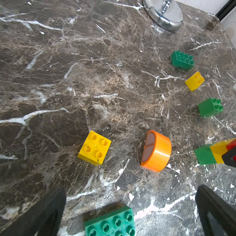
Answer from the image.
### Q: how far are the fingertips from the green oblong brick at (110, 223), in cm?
10.6 centimetres.

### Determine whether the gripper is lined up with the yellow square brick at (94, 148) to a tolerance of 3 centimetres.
No.

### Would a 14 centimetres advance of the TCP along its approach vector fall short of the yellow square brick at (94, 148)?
No.

